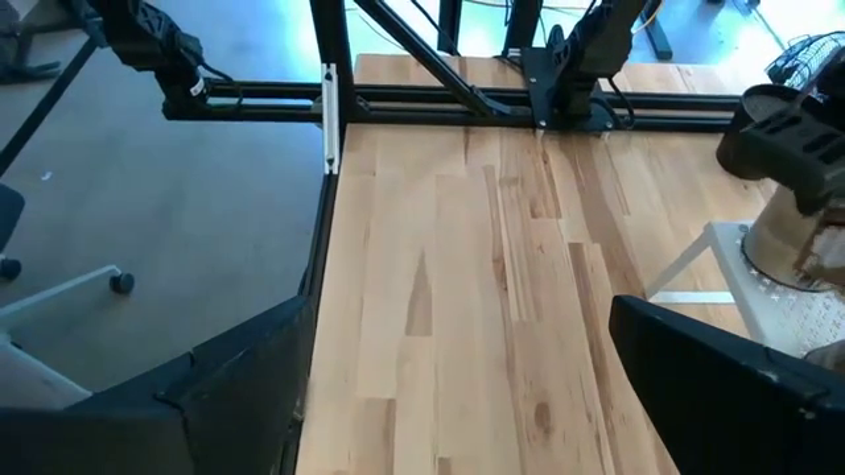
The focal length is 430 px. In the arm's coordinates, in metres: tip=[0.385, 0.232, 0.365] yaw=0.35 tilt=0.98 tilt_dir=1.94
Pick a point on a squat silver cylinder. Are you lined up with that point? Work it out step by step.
Squat silver cylinder: pixel (782, 231)
Going straight down, the gripper lands: below the image
Gap right in the image ≈ 0.266 m
Gap up in the image ≈ 0.154 m
Image right, in the arm's axes = (cos(yaw), sin(yaw)) = (cos(0.35), sin(0.35)) = (0.939, 0.343)
Image up, in the arm's axes = (-sin(yaw), cos(yaw)) = (-0.343, 0.939)
Move = gap right * image right + gap up * image up = 0.266 * (0.939, 0.343) + 0.154 * (-0.343, 0.939) = (0.197, 0.236) m
Target = tip + move = (0.385, 0.232) + (0.197, 0.236) = (0.582, 0.468) m
Length of the move = sqrt(0.197^2 + 0.236^2) = 0.307 m
Lined up (within 0.02 m)? 0.307 >= 0.02, so no
